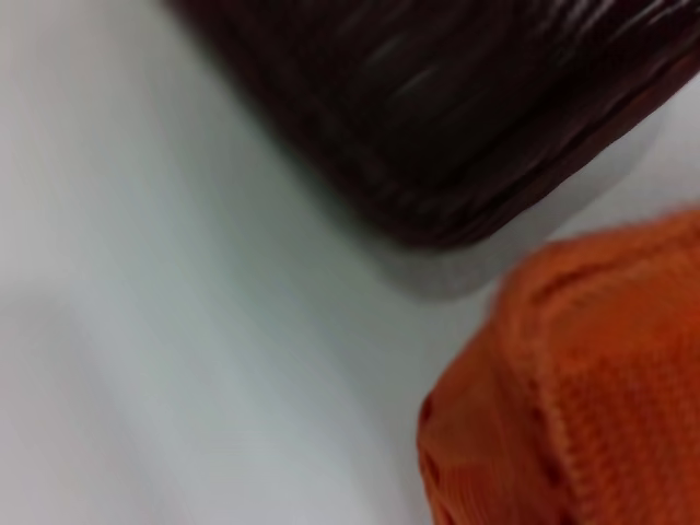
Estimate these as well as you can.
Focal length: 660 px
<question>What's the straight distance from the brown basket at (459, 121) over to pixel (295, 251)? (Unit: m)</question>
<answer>As the crow flies, the brown basket at (459, 121) to pixel (295, 251) is 0.105 meters.</answer>
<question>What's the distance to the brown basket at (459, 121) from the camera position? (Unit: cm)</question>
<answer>The estimated depth of the brown basket at (459, 121) from the camera is 32.8 centimeters.</answer>
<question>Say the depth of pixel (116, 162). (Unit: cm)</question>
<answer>Along the camera's viewing axis, pixel (116, 162) is 29.7 centimeters out.</answer>
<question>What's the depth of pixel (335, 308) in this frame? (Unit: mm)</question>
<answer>Pixel (335, 308) sits 299 millimeters from the camera.</answer>
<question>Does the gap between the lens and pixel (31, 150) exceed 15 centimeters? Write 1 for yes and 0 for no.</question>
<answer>1</answer>
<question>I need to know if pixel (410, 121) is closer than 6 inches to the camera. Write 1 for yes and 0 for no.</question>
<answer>0</answer>
